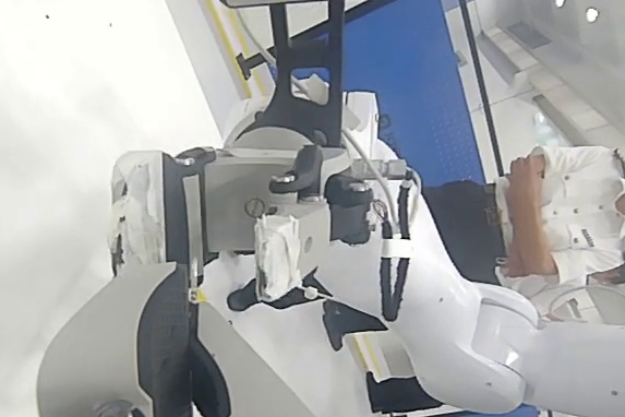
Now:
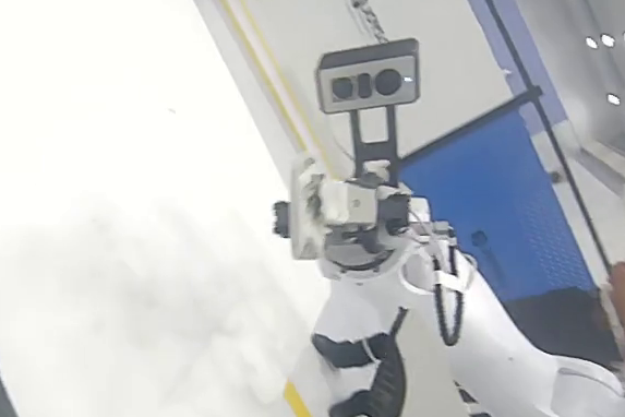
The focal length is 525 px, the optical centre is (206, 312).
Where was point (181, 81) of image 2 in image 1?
out of view
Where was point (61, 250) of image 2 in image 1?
out of view
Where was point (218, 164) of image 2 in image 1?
[99, 19]
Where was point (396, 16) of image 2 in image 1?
out of view
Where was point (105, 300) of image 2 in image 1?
out of view
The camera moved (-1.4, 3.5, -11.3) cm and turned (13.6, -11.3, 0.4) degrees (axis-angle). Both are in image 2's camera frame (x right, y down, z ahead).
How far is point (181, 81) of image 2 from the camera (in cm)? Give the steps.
Match in image 1: out of view, so can't triangulate
Estimated depth ≈ 60.5 cm
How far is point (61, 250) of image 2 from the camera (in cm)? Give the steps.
Match in image 1: out of view, so can't triangulate
Estimated depth ≈ 35.7 cm
